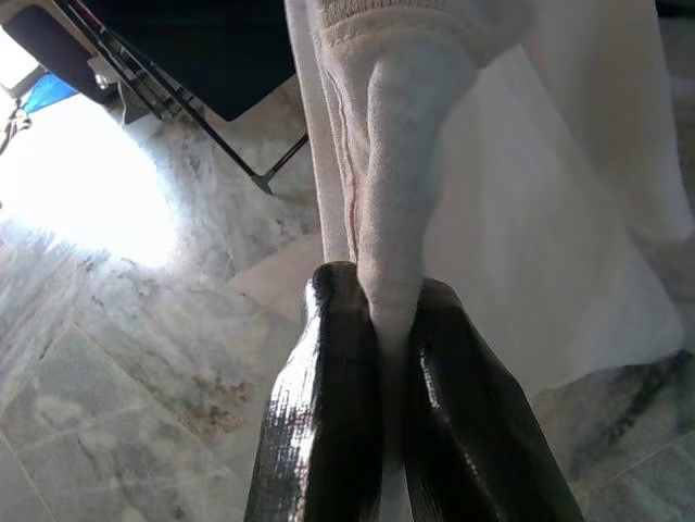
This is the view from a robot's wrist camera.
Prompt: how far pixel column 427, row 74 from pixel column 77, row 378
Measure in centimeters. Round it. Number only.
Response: 133

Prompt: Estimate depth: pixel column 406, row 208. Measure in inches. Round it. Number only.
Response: 3

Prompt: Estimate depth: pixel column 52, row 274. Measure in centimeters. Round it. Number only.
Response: 143

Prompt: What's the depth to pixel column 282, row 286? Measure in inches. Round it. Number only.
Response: 41

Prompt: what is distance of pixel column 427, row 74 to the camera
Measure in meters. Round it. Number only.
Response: 0.07

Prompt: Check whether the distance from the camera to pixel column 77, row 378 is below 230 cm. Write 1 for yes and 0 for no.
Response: 1

